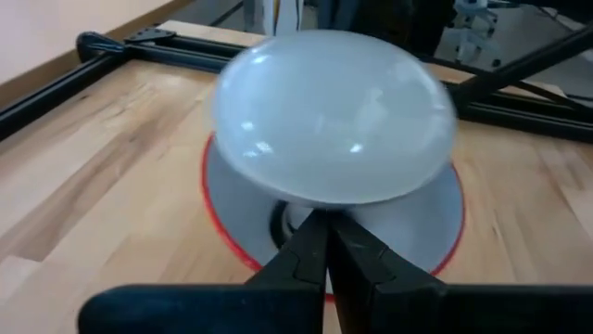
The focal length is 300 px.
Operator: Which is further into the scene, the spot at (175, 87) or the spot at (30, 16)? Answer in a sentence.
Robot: Of the two, the spot at (175, 87) and the spot at (30, 16), the farther is the spot at (30, 16).
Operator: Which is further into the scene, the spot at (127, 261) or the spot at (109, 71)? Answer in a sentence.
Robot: Of the two, the spot at (127, 261) and the spot at (109, 71), the farther is the spot at (109, 71).
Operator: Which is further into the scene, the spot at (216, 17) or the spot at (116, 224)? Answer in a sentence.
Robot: Of the two, the spot at (216, 17) and the spot at (116, 224), the farther is the spot at (216, 17).
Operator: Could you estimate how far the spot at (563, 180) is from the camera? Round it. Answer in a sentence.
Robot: From where the picture was taken, the spot at (563, 180) is about 35 cm away.
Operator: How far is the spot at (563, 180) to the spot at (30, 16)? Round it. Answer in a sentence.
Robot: The direct distance between the spot at (563, 180) and the spot at (30, 16) works out to 91 cm.
